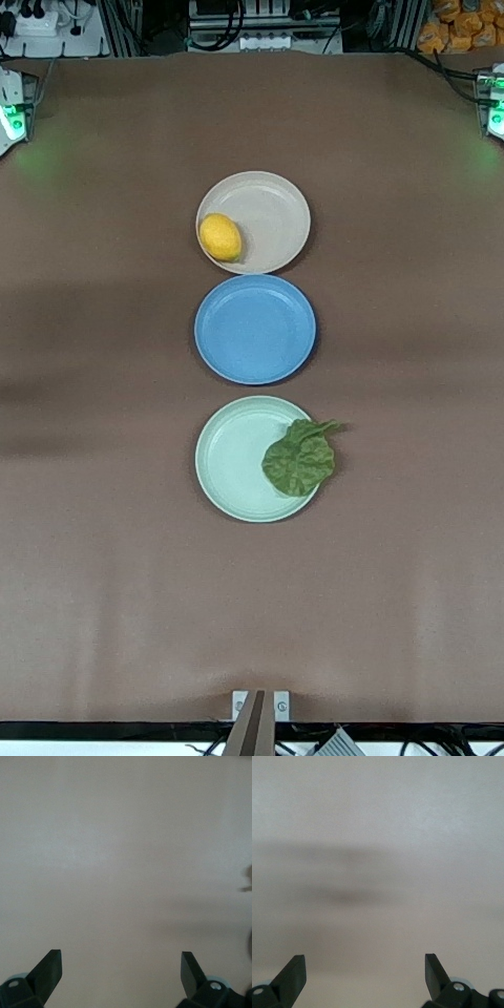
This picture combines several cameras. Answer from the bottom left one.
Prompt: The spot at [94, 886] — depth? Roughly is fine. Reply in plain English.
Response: Estimated at 638 mm.

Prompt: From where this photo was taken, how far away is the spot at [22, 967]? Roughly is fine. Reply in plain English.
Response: Approximately 664 mm.

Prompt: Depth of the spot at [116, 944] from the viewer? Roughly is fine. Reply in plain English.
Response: Approximately 647 mm.

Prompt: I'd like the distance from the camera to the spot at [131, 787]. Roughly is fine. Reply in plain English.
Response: Depth: 616 mm.

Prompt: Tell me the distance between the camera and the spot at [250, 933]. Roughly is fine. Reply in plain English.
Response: 627 mm from the camera.

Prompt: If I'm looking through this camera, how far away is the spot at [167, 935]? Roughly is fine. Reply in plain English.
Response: About 638 mm from the camera.

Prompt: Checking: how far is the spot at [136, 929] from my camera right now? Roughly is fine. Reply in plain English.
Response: Roughly 641 mm from the viewpoint.

